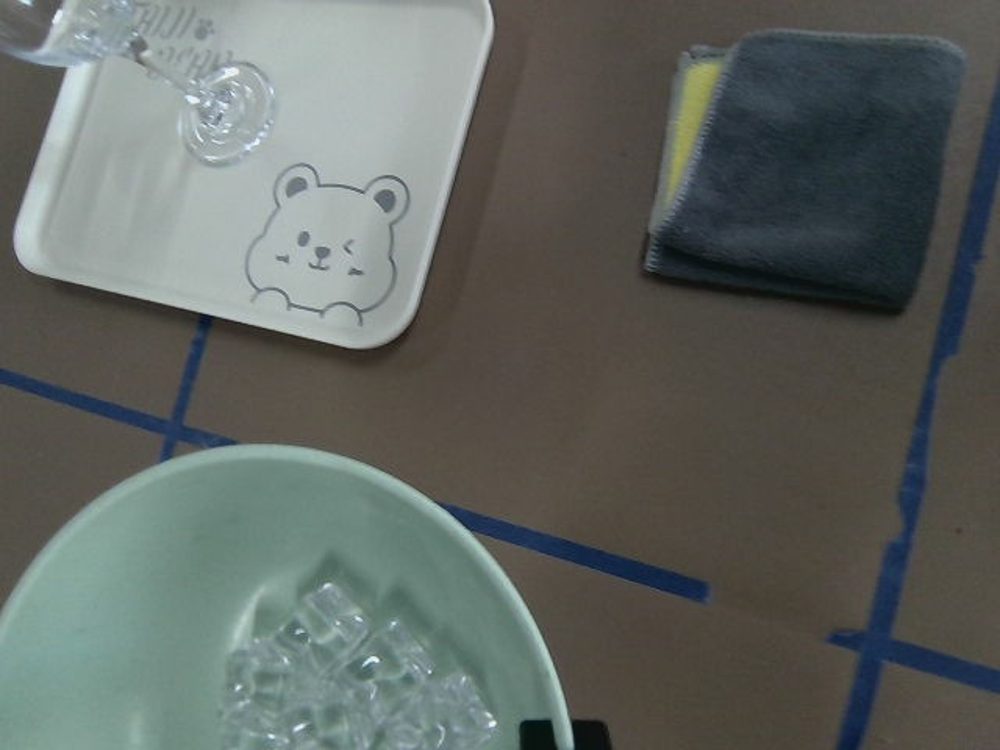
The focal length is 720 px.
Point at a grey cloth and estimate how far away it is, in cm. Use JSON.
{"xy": [813, 164], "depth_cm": 33.5}
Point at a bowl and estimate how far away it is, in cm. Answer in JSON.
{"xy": [188, 549], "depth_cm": 18.9}
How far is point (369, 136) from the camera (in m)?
0.428
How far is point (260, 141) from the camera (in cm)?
45.0
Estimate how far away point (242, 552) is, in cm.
19.4
